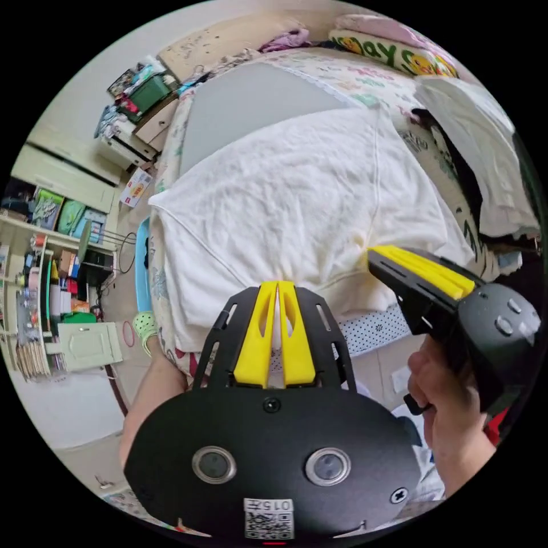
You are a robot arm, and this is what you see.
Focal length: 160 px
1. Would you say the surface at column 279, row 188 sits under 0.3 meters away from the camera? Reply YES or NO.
YES
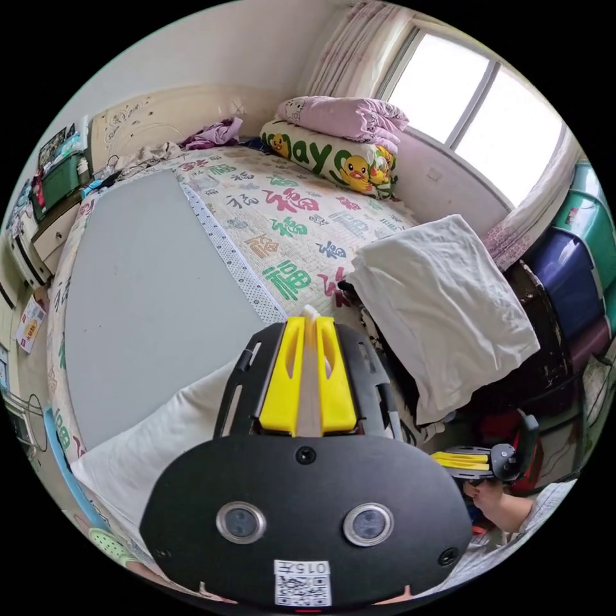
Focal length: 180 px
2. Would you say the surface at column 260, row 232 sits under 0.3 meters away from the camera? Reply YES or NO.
NO
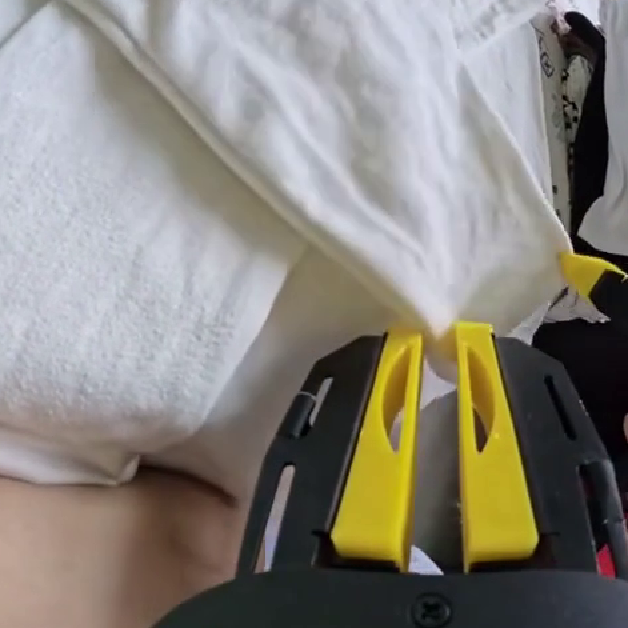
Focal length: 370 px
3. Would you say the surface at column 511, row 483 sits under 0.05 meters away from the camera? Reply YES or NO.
NO
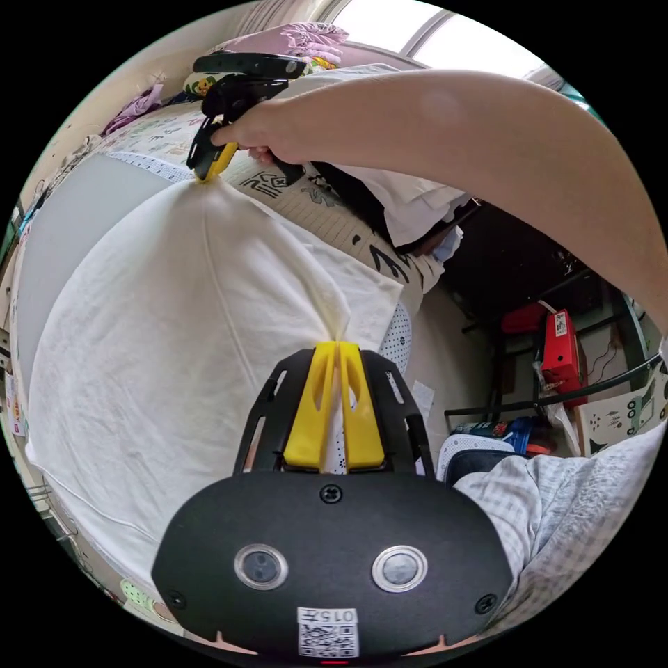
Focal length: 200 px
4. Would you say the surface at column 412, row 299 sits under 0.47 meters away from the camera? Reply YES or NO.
YES
